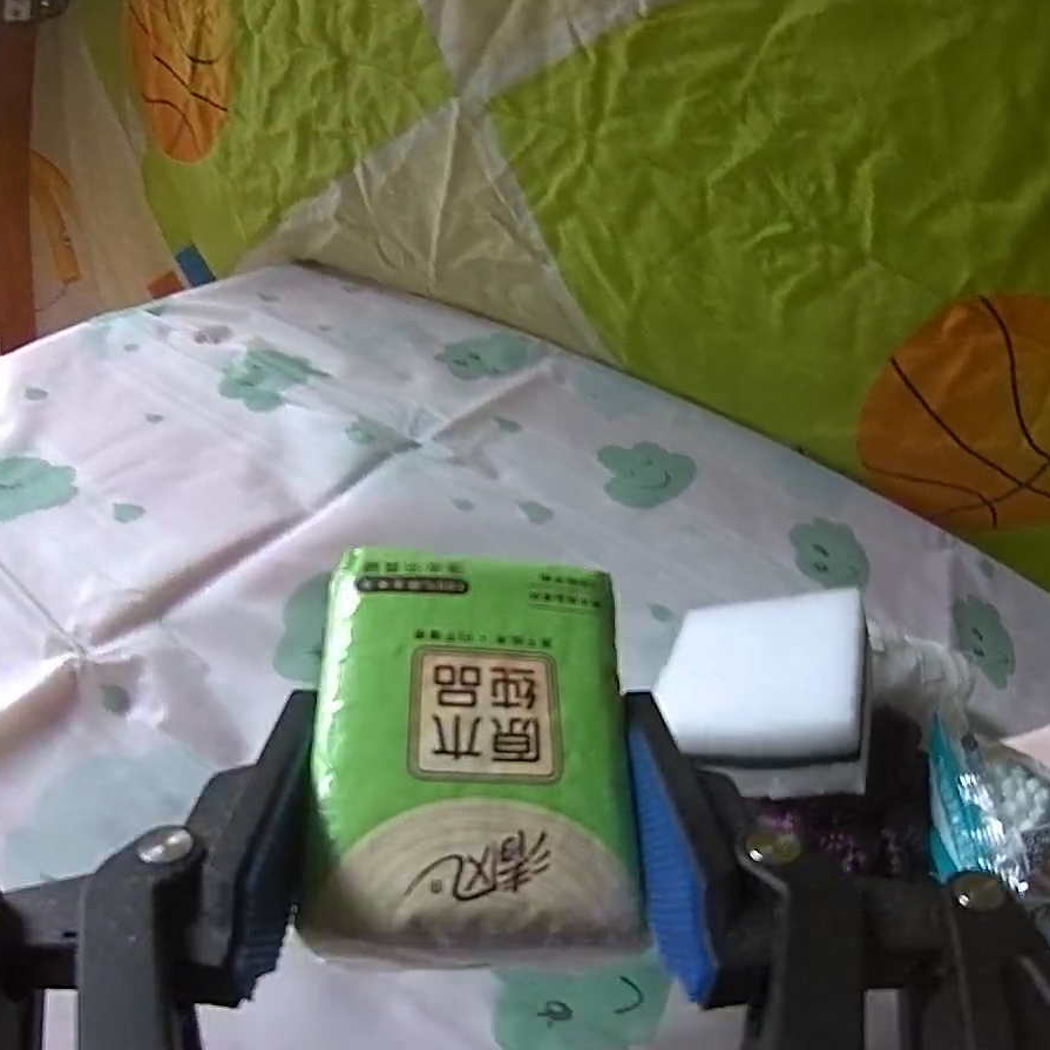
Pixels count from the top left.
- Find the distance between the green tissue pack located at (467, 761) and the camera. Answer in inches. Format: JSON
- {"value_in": 3.8}
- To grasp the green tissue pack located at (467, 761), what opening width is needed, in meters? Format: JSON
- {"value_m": 0.046}
